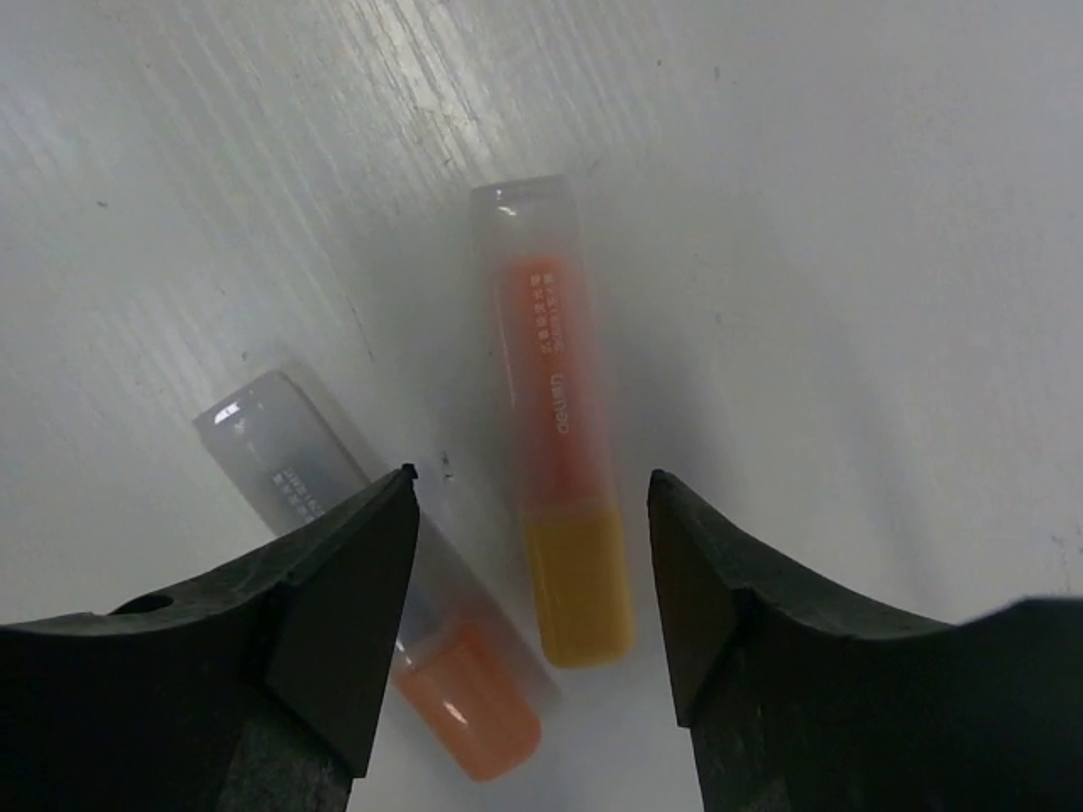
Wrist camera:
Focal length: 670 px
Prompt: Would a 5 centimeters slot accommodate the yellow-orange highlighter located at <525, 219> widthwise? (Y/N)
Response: Y

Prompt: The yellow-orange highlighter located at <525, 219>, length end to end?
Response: 11.6 centimeters

